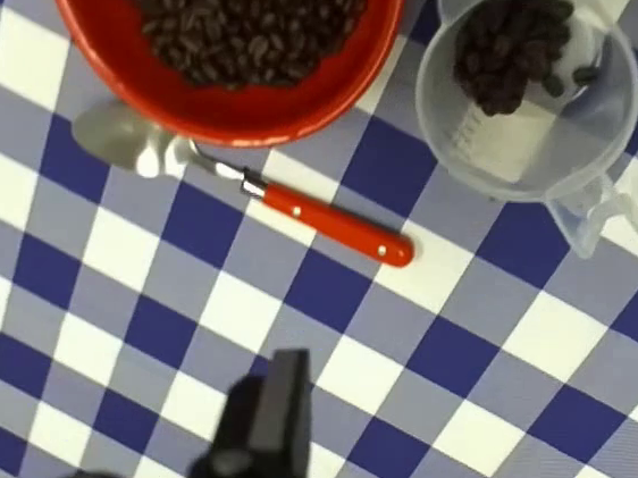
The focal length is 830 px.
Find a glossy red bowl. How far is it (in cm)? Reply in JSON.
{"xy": [258, 116], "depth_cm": 38.7}
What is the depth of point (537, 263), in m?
0.435
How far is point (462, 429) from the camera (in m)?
0.501
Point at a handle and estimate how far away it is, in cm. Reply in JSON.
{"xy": [344, 226], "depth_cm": 44.2}
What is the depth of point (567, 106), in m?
0.388
